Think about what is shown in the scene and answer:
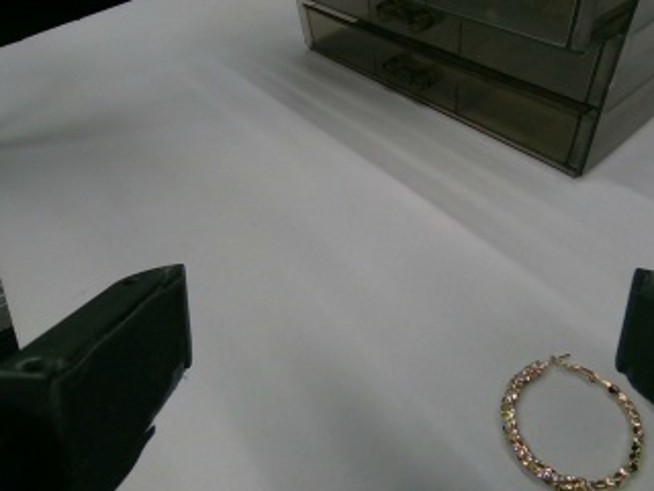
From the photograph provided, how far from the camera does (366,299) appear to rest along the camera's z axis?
0.622 feet

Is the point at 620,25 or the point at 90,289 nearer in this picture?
the point at 620,25

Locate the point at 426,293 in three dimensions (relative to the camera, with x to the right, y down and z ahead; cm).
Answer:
(4.2, 2.0, 18.5)

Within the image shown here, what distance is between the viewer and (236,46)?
38.0 centimetres

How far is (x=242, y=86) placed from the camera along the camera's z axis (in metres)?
0.332

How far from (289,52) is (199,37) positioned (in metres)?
0.105

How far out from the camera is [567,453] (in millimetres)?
136

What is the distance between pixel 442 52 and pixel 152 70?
0.253 metres

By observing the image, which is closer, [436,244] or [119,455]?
[119,455]

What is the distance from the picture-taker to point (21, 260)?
9.82 inches

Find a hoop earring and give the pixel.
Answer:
(573, 424)

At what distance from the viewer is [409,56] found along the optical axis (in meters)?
0.260

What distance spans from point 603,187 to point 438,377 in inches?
4.98

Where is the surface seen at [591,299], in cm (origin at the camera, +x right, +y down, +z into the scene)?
(10.4, 2.1, 16.7)

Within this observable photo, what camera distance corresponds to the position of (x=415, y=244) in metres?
0.203

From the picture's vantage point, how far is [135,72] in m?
0.381

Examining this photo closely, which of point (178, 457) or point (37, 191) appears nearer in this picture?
point (178, 457)

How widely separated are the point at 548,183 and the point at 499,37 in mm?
73
